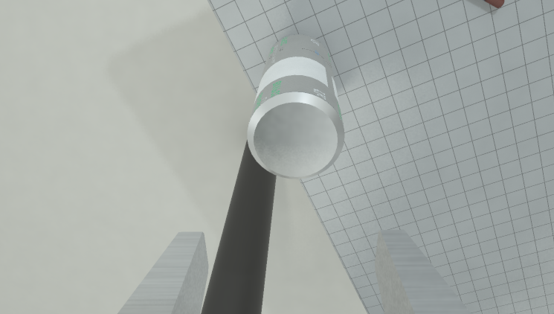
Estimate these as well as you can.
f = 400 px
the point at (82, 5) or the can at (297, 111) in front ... The can at (297, 111)
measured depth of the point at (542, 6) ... 29.9 centimetres
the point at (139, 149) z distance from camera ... 111.7 centimetres
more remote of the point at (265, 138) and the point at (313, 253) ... The point at (313, 253)
